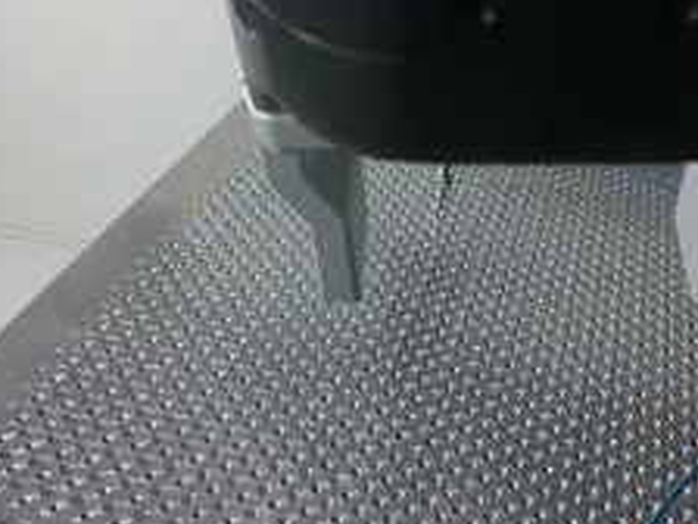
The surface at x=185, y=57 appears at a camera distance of 168.5 centimetres.
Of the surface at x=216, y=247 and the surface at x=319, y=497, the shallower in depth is the surface at x=319, y=497.
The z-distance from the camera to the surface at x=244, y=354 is 70.6 centimetres.
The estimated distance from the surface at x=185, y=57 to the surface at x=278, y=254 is 96.1 centimetres.
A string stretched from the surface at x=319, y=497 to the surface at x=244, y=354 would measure 14.8 centimetres.
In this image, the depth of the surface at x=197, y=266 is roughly 79.7 centimetres.
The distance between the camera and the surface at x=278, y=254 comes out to 81.7 centimetres.
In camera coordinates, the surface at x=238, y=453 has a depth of 62.2 centimetres.
